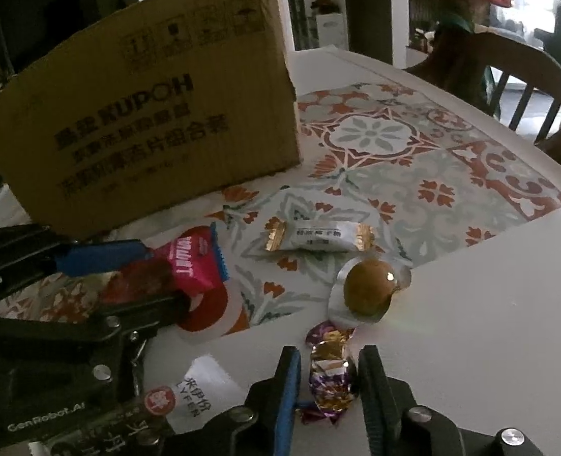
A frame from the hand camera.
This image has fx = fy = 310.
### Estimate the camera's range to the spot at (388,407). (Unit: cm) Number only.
7.1

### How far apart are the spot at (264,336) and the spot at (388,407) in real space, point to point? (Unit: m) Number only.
0.079

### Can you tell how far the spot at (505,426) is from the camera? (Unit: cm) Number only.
8.3

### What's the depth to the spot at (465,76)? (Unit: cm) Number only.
47.5

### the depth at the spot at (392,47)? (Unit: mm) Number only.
2277

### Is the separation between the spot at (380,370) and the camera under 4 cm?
no

